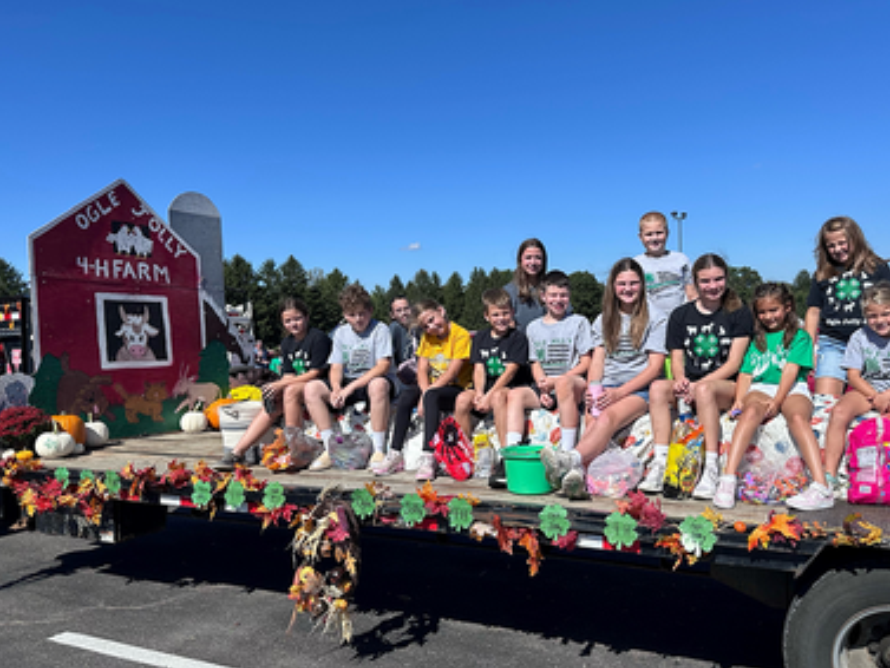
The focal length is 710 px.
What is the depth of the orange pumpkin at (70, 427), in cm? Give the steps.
Edges: (52, 416), (85, 442)
Real size ≈ 31.4 cm
Size in the image = sqrt((85 - 52)^2 + (442 - 416)^2) = 42 px
Depth = focal length * real size / size in the image = 710 * 31.4 / 42 = 530.8 cm
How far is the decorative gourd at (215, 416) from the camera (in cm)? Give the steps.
Edges: (229, 398), (212, 428)
Real size ≈ 31.6 cm
Size in the image = sqrt((229 - 212)^2 + (428 - 398)^2) = 34 px
Depth = focal length * real size / size in the image = 710 * 31.6 / 34 = 659.9 cm
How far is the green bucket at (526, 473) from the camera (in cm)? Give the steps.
Edges: (526, 445), (526, 495)
Real size ≈ 25.0 cm
Size in the image = 495 - 445 = 50 px
Depth = focal length * real size / size in the image = 710 * 25.0 / 50 = 355.0 cm
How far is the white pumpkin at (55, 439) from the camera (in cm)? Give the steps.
Edges: (33, 443), (75, 443)
Real size ≈ 29.0 cm
Size in the image = 75 - 33 = 42 px
Depth = focal length * real size / size in the image = 710 * 29.0 / 42 = 490.2 cm
